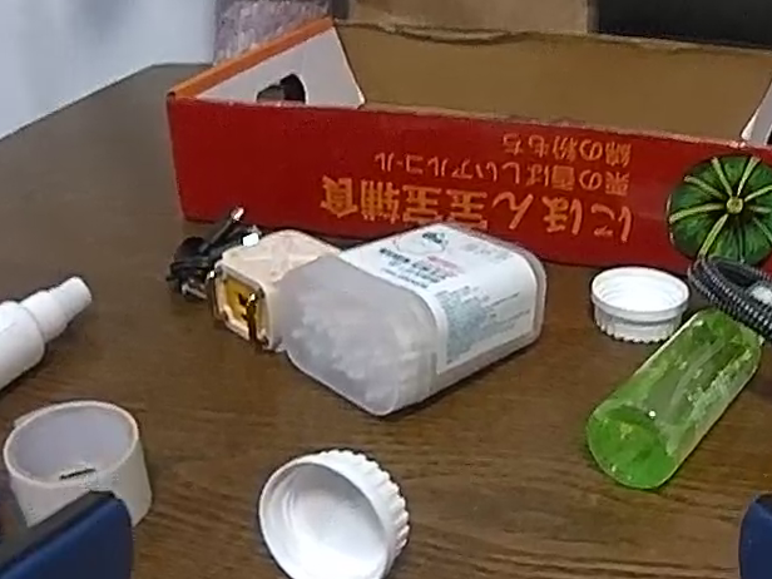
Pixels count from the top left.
Suppose the small white cap @ column 328, row 510 is centered in the frame; which way should the camera turn to center the green bottle @ column 671, row 402 instead, left or right?
a. right
b. left
-> a
Printing this photo line by line beginning at the top, would the small white cap @ column 328, row 510 start printing earlier than the green bottle @ column 671, row 402?
a. no
b. yes
-> a
With x growing to the right, is centre_x minus the green bottle @ column 671, row 402's x less than zero?
a. yes
b. no
-> a
